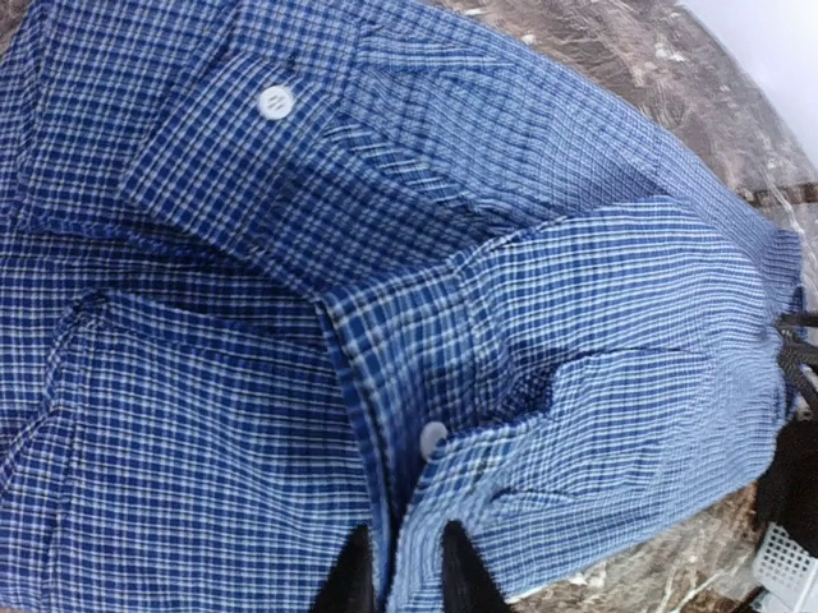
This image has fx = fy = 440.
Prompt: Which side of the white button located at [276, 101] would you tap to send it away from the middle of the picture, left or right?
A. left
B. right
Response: B

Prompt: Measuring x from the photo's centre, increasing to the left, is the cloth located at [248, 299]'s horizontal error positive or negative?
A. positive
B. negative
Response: A

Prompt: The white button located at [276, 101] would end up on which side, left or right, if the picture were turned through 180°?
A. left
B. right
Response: B

